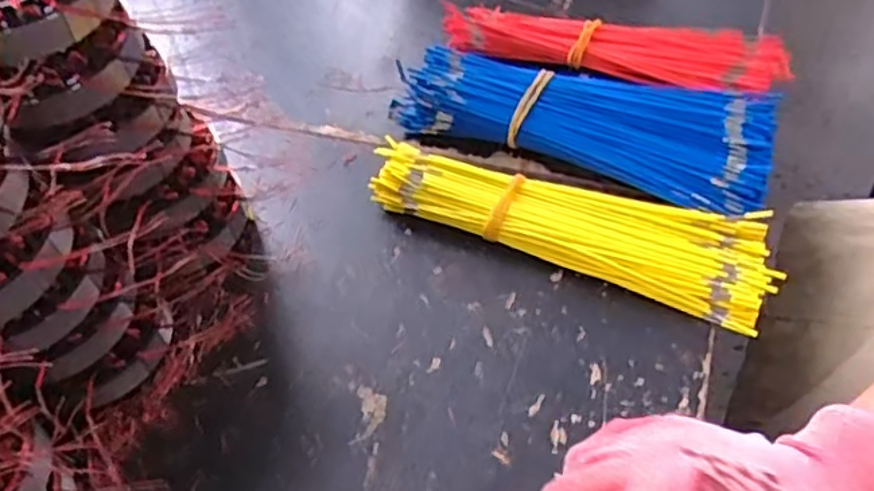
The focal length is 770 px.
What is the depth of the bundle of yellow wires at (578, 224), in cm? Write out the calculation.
Edge pixels: (370, 196), (783, 275)
Real size: about 25.6 cm
Size in pixels = sqrt((783 - 370)^2 + (275 - 196)^2) = 420 px
Depth = focal length * real size / size in pixels = 770 * 25.6 / 420 = 46.9 cm
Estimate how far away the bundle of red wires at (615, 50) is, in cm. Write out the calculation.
Edge pixels: (444, 34), (789, 66)
Real size: about 25.7 cm
Size in pixels = sqrt((789 - 444)^2 + (66 - 34)^2) = 346 px
Depth = focal length * real size / size in pixels = 770 * 25.7 / 346 = 57.2 cm
